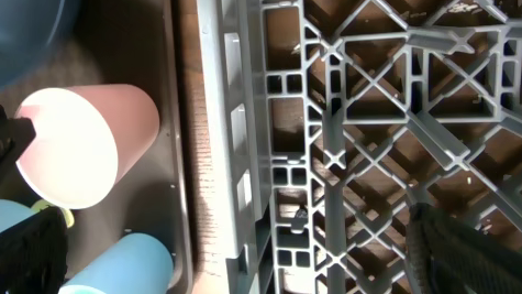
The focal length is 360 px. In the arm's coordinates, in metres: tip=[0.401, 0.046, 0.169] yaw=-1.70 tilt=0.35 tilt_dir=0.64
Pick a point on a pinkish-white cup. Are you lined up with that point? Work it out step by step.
Pinkish-white cup: pixel (95, 121)
Going straight down, the gripper lands at: (288, 112)
Offset right in the picture ≈ -0.104 m
Offset up in the picture ≈ 0.005 m, ignoring height (the point only appears below the landing spot because of the viewpoint)
Picture right, in the arm's axes = (cos(yaw), sin(yaw)) = (cos(-1.70), sin(-1.70)) = (-0.129, -0.992)
Picture up, in the arm's axes = (-sin(yaw), cos(yaw)) = (0.992, -0.129)
Move = offset right × picture right + offset up × picture up = -0.104 × (-0.129, -0.992) + 0.005 × (0.992, -0.129) = (0.018, 0.103) m
Target = tip + move = (0.401, 0.046) + (0.018, 0.103) = (0.419, 0.149) m
Distance to move = √(0.018² + 0.103²) = 0.105 m
Lined up (within 0.02 m)? 0.105 ≥ 0.02, so no
